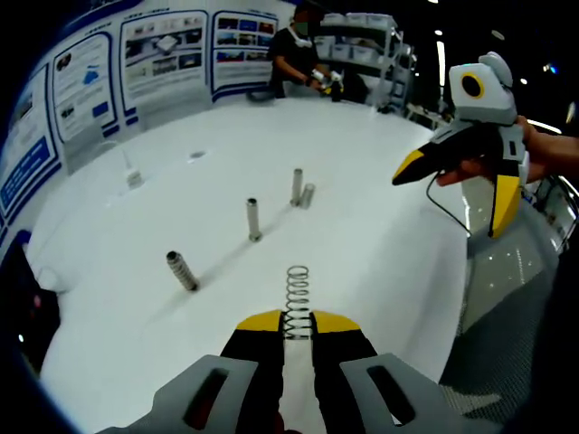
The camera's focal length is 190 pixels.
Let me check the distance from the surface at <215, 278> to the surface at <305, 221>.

about 5.6 in

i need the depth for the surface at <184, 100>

about 28.8 in

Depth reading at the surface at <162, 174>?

about 13.5 in

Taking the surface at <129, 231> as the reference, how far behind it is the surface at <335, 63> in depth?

about 65.2 in

